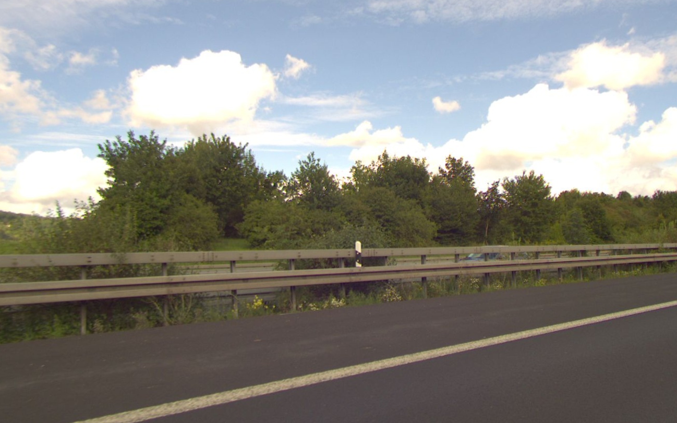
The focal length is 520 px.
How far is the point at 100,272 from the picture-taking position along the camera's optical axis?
8810 millimetres

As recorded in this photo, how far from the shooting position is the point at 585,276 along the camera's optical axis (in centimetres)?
1694

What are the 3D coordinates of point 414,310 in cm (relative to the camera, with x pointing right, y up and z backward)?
(142, -176, -947)

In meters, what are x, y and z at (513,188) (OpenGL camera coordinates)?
(18.59, 2.37, -54.57)

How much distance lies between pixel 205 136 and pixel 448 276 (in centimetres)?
3565

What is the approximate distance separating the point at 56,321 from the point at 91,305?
1101mm

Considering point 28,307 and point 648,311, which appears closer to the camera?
point 28,307

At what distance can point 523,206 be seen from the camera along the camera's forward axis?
176 feet

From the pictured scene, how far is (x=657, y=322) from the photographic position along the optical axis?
841 centimetres

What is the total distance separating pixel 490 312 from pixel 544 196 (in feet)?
155

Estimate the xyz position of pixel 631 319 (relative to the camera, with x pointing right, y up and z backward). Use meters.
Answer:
(4.93, -1.75, -8.55)

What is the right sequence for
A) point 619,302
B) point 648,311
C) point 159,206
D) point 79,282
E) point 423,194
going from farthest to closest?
point 423,194, point 159,206, point 619,302, point 648,311, point 79,282

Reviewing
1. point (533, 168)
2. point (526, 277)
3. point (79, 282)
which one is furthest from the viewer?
point (533, 168)

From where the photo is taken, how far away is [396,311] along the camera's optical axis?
9367 millimetres

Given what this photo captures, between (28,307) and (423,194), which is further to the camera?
(423,194)

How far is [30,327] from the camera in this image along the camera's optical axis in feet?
26.8

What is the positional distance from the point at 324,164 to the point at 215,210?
10.0m

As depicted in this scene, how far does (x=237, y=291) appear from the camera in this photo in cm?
1179

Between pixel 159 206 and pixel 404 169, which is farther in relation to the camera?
pixel 404 169

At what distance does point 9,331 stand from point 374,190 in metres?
34.5

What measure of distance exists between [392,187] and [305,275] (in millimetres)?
35119

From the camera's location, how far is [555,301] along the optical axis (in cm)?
1072

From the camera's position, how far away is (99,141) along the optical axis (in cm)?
3326
